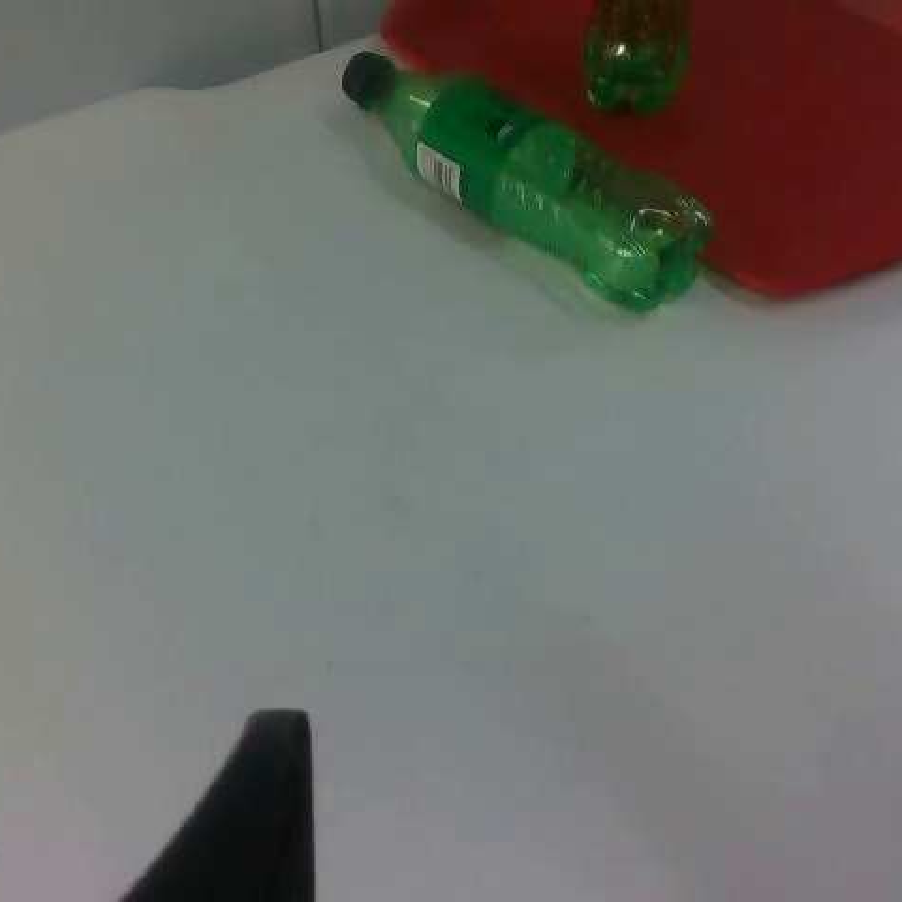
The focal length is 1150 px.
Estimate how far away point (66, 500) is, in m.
0.52
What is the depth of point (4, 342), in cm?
59.5
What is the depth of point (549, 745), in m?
0.42
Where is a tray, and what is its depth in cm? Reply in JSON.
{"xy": [825, 171], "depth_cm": 62.5}
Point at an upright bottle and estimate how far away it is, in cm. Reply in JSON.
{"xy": [632, 53], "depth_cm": 64.7}
